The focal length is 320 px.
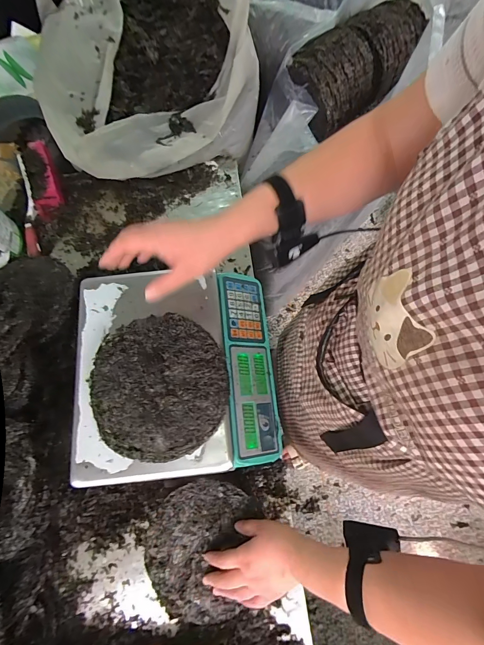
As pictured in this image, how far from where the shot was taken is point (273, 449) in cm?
51.8

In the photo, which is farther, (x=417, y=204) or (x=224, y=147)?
(x=224, y=147)

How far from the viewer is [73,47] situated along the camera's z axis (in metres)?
0.783

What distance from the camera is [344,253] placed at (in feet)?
4.833

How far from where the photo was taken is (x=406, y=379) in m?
0.215

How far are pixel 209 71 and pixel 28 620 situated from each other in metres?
1.258

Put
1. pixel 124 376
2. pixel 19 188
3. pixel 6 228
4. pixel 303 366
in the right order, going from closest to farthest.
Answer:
pixel 124 376
pixel 303 366
pixel 6 228
pixel 19 188

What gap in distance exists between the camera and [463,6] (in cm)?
179.5

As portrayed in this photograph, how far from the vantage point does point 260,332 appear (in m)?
0.577

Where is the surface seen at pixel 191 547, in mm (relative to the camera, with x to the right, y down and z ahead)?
(-81, 364, 511)

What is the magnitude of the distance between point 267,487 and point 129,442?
30.7cm

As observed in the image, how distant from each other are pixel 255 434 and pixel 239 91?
0.805 metres

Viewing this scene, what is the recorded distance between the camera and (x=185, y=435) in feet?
1.427

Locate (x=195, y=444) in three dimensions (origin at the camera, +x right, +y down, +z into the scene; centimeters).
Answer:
(-6.5, 17.1, 44.2)

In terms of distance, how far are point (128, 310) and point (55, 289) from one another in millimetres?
254

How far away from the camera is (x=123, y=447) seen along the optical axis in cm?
43.9

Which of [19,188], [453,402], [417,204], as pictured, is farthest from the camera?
[19,188]

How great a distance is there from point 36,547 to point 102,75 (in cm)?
103.1

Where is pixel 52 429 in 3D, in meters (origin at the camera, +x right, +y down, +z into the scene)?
(-0.369, 0.208, 0.617)

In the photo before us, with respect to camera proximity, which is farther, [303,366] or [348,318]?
[303,366]

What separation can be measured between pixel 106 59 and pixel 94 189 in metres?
0.312

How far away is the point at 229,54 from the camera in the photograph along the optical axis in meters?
0.819

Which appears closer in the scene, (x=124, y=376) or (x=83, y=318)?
(x=124, y=376)
